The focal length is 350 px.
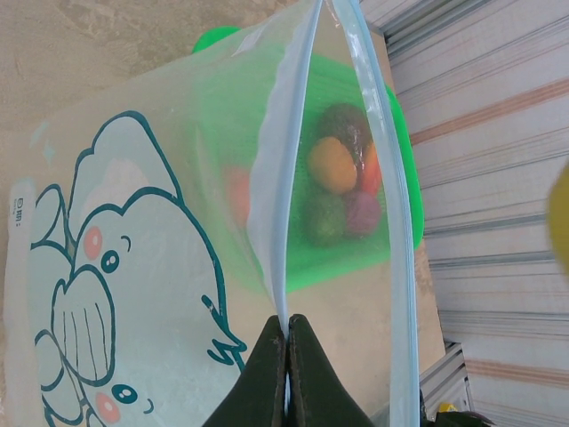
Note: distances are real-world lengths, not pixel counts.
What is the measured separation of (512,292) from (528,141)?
29.6 centimetres

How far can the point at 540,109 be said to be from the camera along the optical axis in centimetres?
63.9

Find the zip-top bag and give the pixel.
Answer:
(133,177)

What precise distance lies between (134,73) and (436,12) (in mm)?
687

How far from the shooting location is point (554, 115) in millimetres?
625

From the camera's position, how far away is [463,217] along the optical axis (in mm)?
747

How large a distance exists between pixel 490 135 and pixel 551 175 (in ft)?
0.437

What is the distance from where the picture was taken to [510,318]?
0.691 metres

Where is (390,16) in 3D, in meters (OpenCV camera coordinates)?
(0.248, -0.439, 0.775)

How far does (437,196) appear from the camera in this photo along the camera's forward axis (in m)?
0.784

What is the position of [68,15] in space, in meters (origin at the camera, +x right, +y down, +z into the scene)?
(-0.205, -0.189, 0.332)

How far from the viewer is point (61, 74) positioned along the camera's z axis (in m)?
0.318

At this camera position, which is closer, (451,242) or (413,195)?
(413,195)

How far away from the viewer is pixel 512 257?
683 mm

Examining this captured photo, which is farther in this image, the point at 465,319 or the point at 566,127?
the point at 465,319

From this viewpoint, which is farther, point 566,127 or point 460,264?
point 460,264

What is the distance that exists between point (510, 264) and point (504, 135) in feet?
0.845

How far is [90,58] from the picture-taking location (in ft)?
1.109
